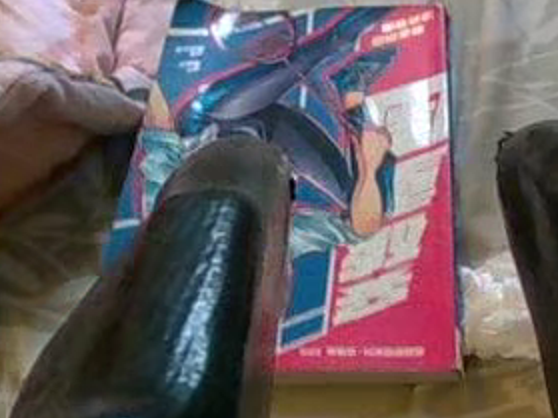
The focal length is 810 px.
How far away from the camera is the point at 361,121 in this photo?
0.385 metres

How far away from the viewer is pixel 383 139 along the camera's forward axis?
1.234 ft

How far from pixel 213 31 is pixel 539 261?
0.365 metres

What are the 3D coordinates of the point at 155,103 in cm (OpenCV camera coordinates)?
(-6.0, -5.2, 40.4)

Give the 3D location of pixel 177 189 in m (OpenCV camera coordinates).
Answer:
(-0.009, -0.002, 0.079)

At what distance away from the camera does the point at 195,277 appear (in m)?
0.066

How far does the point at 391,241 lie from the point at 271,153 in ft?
0.837

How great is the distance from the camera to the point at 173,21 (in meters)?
0.435

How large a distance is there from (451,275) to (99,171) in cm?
18.0

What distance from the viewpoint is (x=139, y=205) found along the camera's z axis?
14.55 inches

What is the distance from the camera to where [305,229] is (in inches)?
13.94

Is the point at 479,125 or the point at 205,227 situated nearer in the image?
the point at 205,227

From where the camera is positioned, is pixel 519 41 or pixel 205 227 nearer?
pixel 205 227

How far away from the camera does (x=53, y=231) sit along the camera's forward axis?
392mm

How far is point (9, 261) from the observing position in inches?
15.14

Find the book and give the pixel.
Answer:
[321,197]
